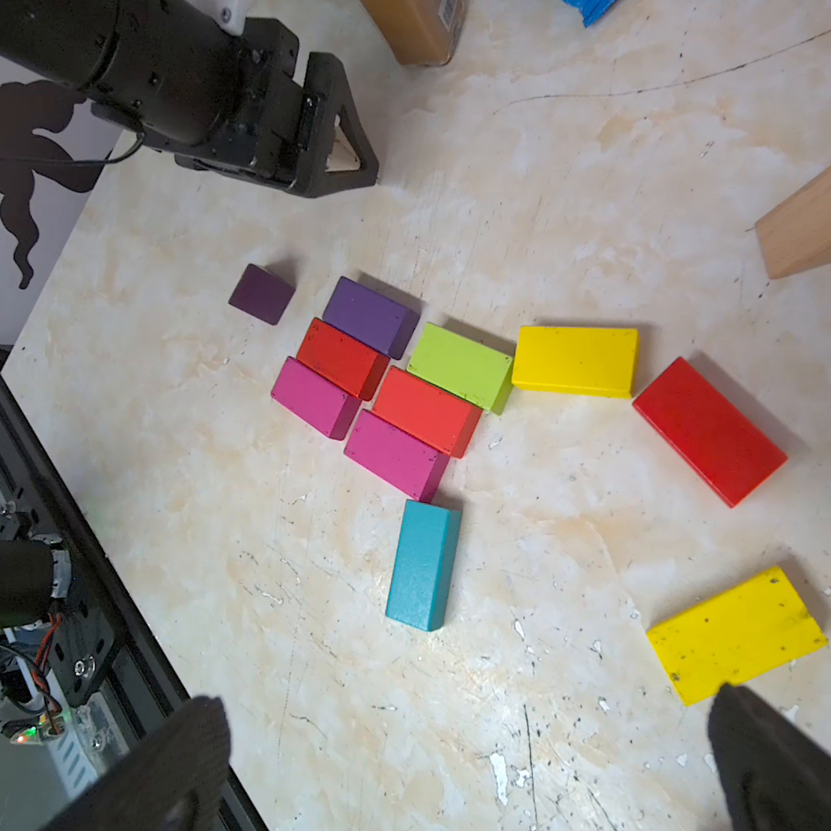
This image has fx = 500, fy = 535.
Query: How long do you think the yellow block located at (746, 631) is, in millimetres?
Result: 60 mm.
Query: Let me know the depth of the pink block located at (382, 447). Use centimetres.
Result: 29.6 cm.
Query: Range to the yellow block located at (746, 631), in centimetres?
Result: 20.6 cm.
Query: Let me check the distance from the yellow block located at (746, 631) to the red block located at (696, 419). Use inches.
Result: 3.3 in.
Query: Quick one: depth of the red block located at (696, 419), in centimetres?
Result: 22.6 cm.
